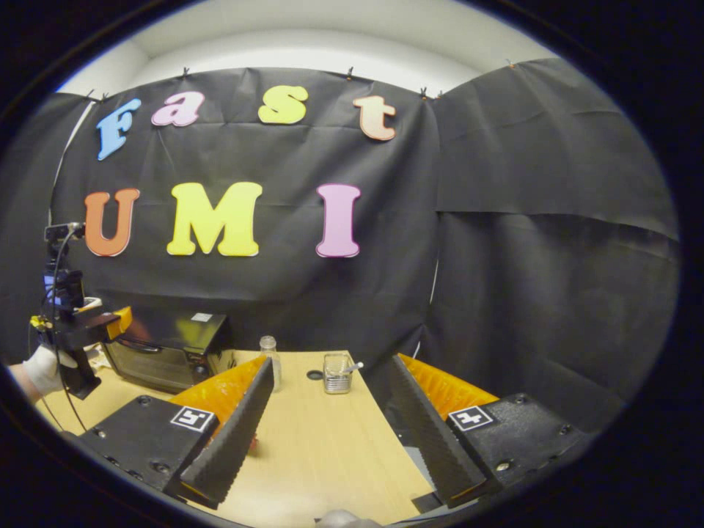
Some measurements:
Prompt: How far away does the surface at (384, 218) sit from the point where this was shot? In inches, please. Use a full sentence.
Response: The distance between the lens and the surface at (384, 218) is 36.1 in.

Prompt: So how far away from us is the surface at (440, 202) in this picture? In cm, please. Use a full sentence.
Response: The z-distance from the camera to the surface at (440, 202) is 92.6 cm.

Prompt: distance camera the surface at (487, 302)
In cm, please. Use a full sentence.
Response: The depth of the surface at (487, 302) is 69.7 cm.

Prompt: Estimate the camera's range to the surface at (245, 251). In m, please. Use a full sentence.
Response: The camera sees the surface at (245, 251) at a depth of 0.778 m.

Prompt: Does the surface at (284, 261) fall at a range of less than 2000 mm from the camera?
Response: Yes.

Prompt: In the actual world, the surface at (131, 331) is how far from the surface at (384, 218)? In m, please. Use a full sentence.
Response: The segment joining the surface at (131, 331) and the surface at (384, 218) has a length of 0.960 m.

